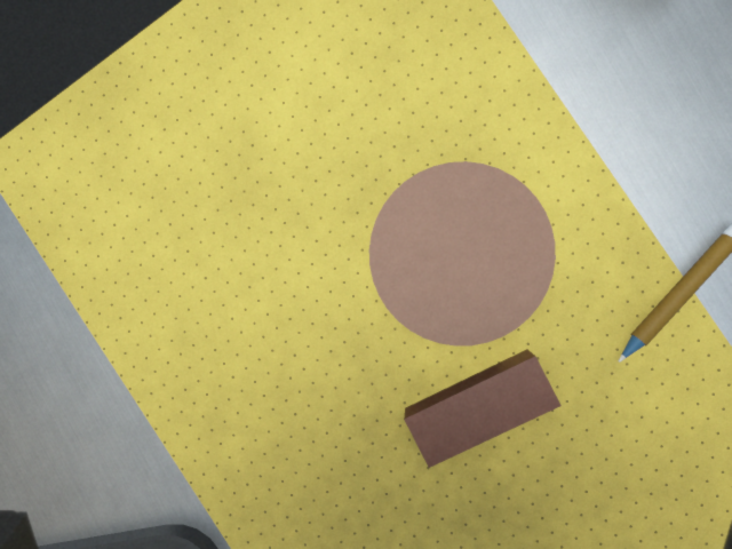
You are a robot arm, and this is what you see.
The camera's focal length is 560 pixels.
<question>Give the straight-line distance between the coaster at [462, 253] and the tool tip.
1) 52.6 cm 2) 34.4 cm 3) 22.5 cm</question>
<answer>3</answer>
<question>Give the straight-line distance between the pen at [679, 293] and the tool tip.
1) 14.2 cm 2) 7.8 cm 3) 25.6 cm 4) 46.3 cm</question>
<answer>3</answer>
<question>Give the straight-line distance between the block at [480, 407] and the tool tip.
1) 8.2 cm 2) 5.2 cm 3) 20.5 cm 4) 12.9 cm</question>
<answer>3</answer>
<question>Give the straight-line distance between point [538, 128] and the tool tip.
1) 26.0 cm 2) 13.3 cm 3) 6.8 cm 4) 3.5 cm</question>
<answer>1</answer>
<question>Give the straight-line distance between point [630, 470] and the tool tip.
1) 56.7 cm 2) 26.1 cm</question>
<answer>2</answer>
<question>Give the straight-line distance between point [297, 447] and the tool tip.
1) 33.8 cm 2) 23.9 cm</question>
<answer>2</answer>
